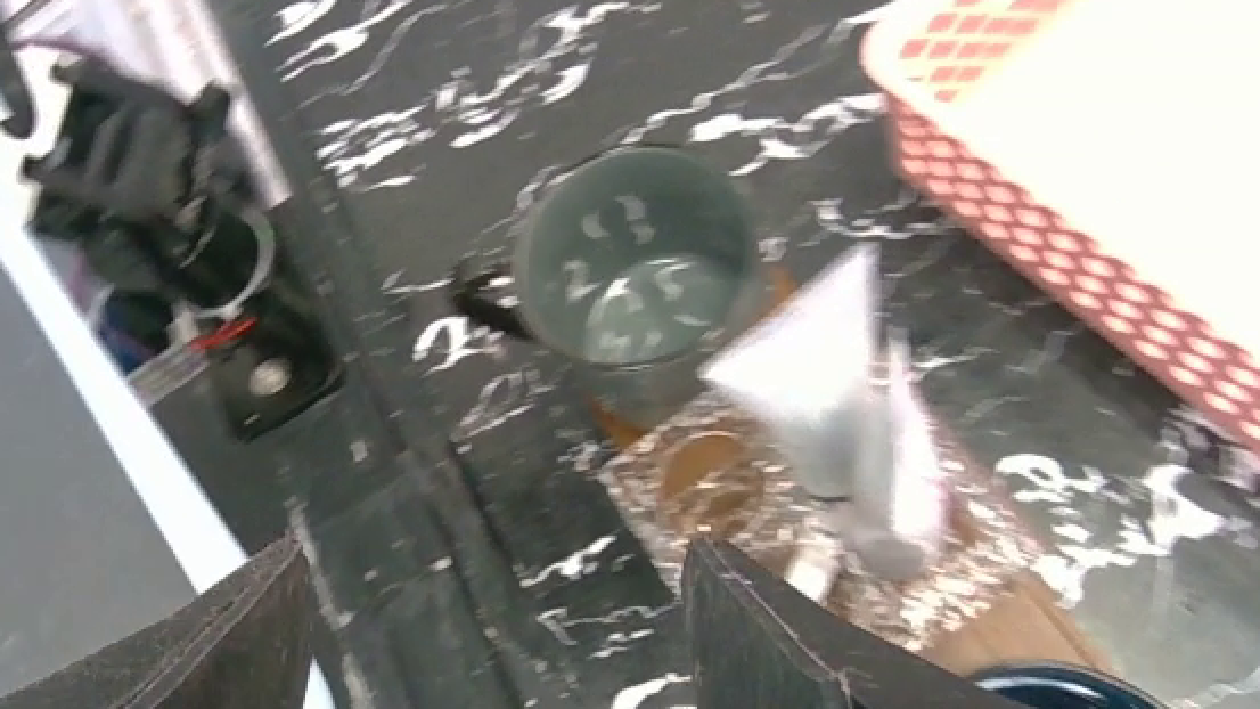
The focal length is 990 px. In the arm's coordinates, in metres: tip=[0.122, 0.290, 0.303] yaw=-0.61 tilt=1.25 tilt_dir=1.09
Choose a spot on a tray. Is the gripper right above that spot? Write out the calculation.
Tray: at (1172, 67)
Going straight down, the gripper lands at: (734, 703)
Error right in the image ≈ 0.207 m
Error up in the image ≈ 0.250 m
Image right, in the arm's axes = (cos(yaw), sin(yaw)) = (cos(-0.61), sin(-0.61)) = (0.820, -0.573)
Image up, in the arm's axes = (-sin(yaw), cos(yaw)) = (0.573, 0.820)
Move = error right × image right + error up × image up = 0.207 × (0.820, -0.573) + 0.250 × (0.573, 0.820) = (0.313, 0.086) m
Target = tip + move = (0.122, 0.290) + (0.313, 0.086) = (0.435, 0.376) m
Length of the move = √(0.313² + 0.086²) = 0.325 m
Lined up (within 0.02 m)? 0.325 ≥ 0.02, so no
